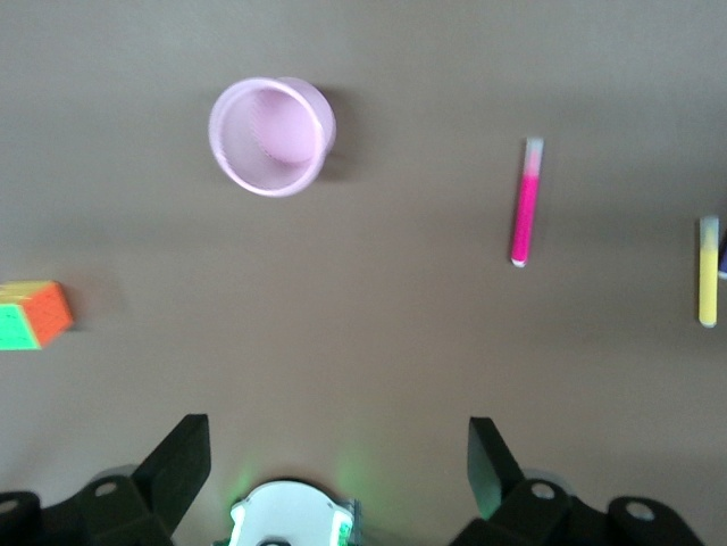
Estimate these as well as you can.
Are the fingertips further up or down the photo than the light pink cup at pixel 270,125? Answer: Down.
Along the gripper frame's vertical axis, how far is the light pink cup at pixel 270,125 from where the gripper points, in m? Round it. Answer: 0.19 m up.
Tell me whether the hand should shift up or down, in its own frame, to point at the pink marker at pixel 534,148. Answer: Up.
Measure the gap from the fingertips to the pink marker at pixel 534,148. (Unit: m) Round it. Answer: About 0.37 m.
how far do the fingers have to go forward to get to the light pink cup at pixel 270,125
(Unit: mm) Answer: About 280 mm.
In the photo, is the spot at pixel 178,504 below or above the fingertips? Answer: Below.
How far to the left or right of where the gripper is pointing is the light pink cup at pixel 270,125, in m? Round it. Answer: 0.08 m left.
